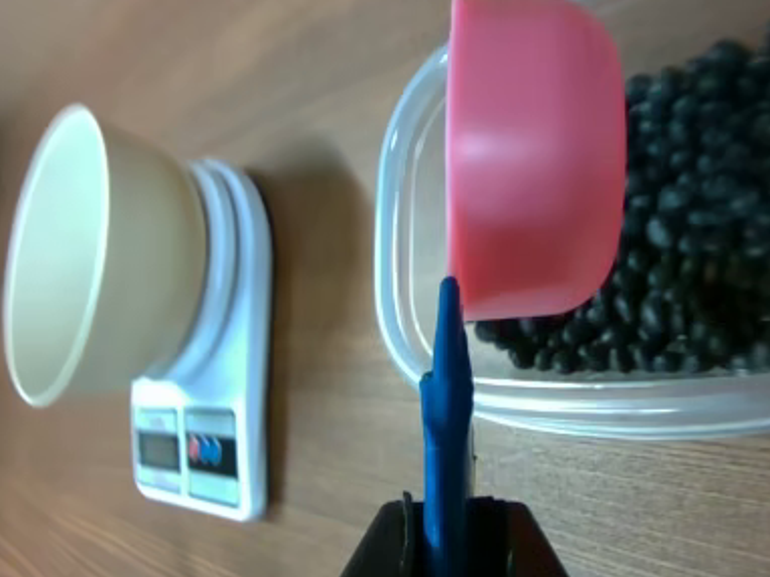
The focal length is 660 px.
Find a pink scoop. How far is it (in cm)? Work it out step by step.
Pixel: (537, 91)
Endpoints: (446, 155), (625, 155)
Size in pixels = 625 - 446 = 179 px
Real size ~ 3.5 cm
Depth = focal length * real size / size in pixels = 660 * 3.5 / 179 = 12.9 cm
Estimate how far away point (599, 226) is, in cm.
12.9
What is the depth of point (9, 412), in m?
0.755
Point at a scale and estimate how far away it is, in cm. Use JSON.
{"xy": [200, 394], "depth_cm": 39.5}
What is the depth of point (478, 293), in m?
0.135
